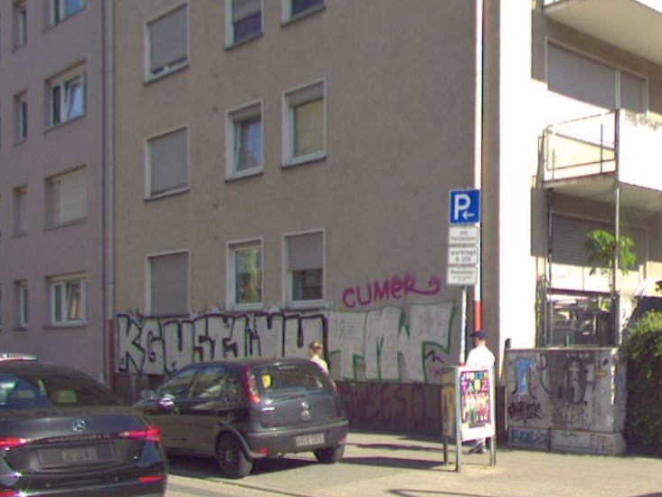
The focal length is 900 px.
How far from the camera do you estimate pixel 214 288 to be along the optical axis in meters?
20.3

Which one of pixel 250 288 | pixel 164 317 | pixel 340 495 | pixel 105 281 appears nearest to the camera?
pixel 340 495

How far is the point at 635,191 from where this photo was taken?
14.3 m

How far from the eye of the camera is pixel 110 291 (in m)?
24.3

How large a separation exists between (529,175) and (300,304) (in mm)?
5693

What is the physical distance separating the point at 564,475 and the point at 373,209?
7.14 meters

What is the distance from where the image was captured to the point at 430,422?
1470 cm

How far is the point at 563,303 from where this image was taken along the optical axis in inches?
564

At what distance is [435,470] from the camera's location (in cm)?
1119

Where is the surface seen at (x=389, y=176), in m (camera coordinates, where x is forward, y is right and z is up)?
(15.92, 1.03, 1.20)

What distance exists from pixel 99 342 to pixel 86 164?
15.5ft

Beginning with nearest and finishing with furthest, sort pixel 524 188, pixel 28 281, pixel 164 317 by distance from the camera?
pixel 524 188
pixel 164 317
pixel 28 281

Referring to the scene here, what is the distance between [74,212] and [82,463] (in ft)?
69.4

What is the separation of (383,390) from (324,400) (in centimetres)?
432

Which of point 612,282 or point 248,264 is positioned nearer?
point 612,282

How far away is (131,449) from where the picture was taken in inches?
267

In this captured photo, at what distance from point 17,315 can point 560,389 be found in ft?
71.4

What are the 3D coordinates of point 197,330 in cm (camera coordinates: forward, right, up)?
(2089, -289, -181)

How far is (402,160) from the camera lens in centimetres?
1565

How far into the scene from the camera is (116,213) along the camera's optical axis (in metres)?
24.4

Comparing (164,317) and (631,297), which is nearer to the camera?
(631,297)

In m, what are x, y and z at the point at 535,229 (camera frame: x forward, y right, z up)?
(14.27, 3.27, 0.31)
